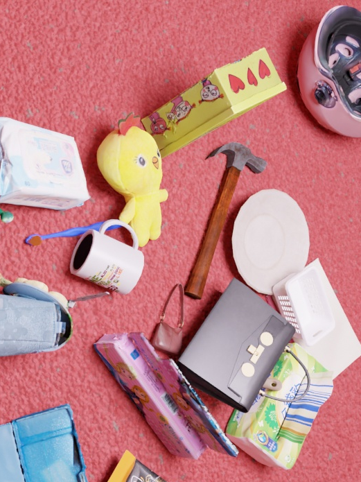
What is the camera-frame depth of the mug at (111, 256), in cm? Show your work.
Edge pixels: (76, 242), (142, 270)
True size across the line of sight ≈ 11.0 cm
Apparent size = √((142 − 76)² + (270 − 242)²) = 72 px
Focal length ≈ 640 px
Distance from the camera = focal length × true size / apparent size = 640 × 11.0 / 72 = 97.8 cm
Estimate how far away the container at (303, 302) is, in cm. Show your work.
Edge pixels: (292, 274), (325, 336)
True size across the line of sight ≈ 12.7 cm
Apparent size = √((325 − 292)² + (336 − 274)²) = 70 px
Distance from the camera = focal length × true size / apparent size = 640 × 12.7 / 70 = 116.1 cm
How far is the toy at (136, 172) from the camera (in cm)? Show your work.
Edge pixels: (115, 126), (159, 235)
True size across the line of sight ≈ 18.7 cm
Apparent size = √((159 − 115)² + (235 − 126)²) = 118 px
Distance from the camera = focal length × true size / apparent size = 640 × 18.7 / 118 = 101.4 cm
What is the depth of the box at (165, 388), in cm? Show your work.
Edge pixels: (105, 334), (197, 458)
True size across the line of sight ≈ 23.0 cm
Apparent size = √((197 − 105)² + (458 − 334)²) = 154 px
Distance from the camera = focal length × true size / apparent size = 640 × 23.0 / 154 = 95.6 cm
